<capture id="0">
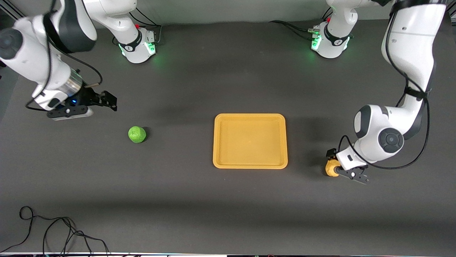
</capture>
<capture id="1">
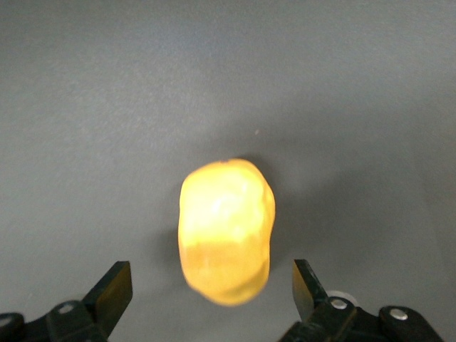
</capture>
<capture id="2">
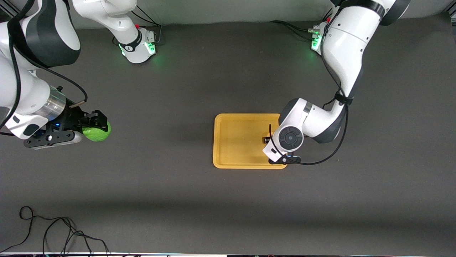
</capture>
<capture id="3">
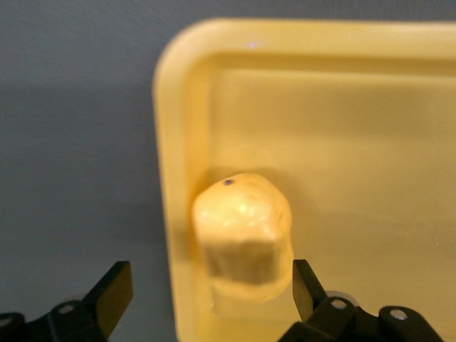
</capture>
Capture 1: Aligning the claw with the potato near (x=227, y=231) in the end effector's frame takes 8 mm right and 30 mm up.
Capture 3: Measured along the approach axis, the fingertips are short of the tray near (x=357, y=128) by 11 mm.
